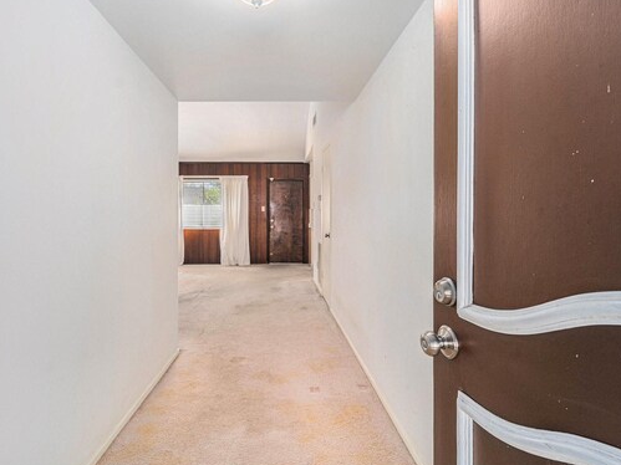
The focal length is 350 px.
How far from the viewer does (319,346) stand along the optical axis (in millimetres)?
2867

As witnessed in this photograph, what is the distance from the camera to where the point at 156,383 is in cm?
214

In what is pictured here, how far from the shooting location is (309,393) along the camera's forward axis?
6.87 ft

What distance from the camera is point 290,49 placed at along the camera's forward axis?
1857 mm

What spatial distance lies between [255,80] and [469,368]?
211 cm

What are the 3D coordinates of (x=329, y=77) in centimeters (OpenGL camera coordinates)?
(11, 102, -229)

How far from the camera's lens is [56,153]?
1201 mm

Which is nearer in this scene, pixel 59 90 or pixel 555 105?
pixel 555 105

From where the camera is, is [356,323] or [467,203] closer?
[467,203]

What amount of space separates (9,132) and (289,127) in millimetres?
5316

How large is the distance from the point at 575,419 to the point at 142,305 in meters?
1.98

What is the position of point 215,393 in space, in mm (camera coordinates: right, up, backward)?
(-577, -973, -2069)

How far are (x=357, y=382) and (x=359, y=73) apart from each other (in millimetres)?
1972

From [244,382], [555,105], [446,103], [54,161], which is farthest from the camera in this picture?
[244,382]

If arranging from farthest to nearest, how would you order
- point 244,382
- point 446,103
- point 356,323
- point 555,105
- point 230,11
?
point 356,323 → point 244,382 → point 230,11 → point 446,103 → point 555,105

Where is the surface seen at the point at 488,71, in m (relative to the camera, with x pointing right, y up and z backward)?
(0.31, 0.28, -0.63)

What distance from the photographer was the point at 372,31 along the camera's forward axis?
5.64 ft

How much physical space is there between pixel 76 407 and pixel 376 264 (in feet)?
5.42

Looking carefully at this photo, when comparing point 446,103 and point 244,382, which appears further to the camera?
point 244,382

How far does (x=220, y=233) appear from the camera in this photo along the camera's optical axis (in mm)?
7456

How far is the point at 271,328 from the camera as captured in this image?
3.30 m

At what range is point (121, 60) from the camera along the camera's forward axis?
168cm

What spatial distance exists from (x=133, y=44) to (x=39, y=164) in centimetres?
98
